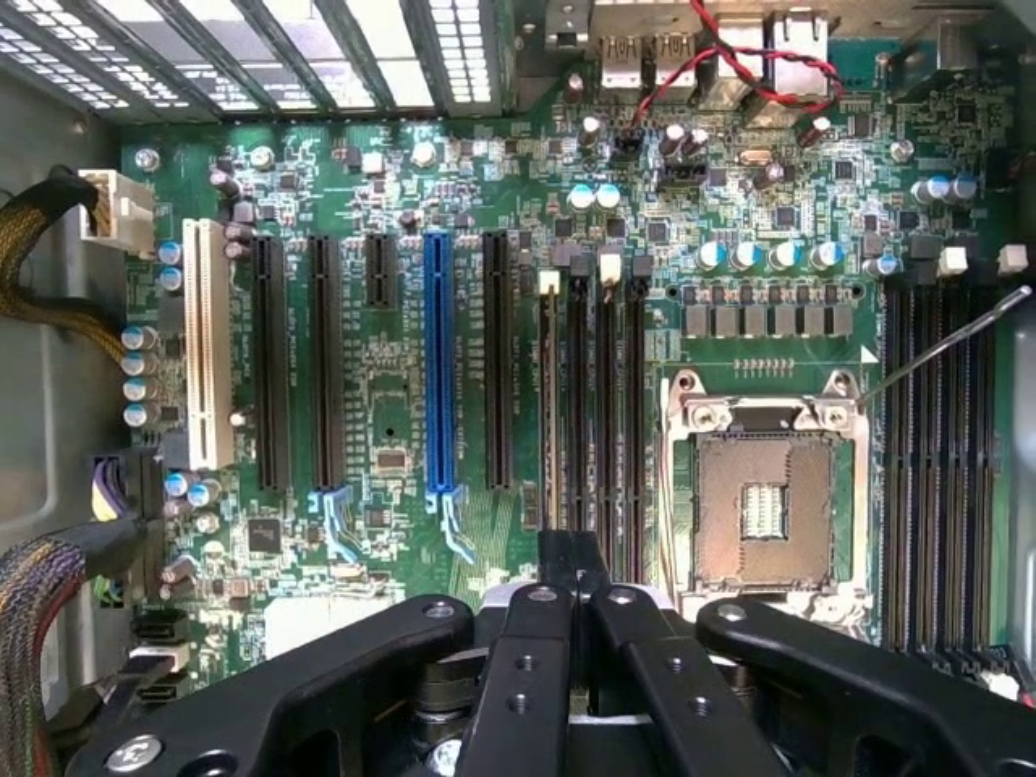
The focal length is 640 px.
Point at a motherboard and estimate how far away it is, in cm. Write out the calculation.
Location: (429, 343)
Opposite edges: (126, 383), (1007, 339)
Span in pixels = sqrt((1007 - 126)^2 + (383 - 339)^2) = 882 px
Real span ≈ 31.6 cm
Distance = focal length * real span / span in pixels = 640 * 31.6 / 882 = 22.9 cm
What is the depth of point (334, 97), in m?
0.21
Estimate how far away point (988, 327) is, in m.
0.23
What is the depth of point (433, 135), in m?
0.23
